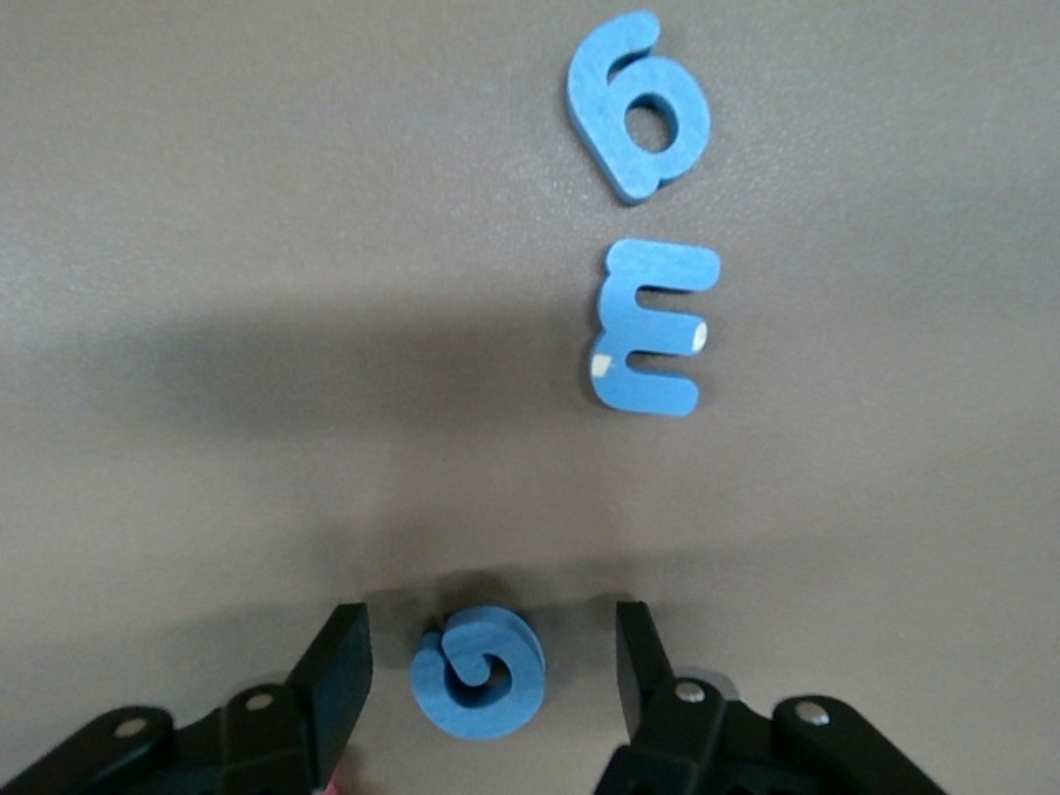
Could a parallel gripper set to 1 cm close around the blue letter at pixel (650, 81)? No
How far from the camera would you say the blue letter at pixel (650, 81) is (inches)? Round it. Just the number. 5
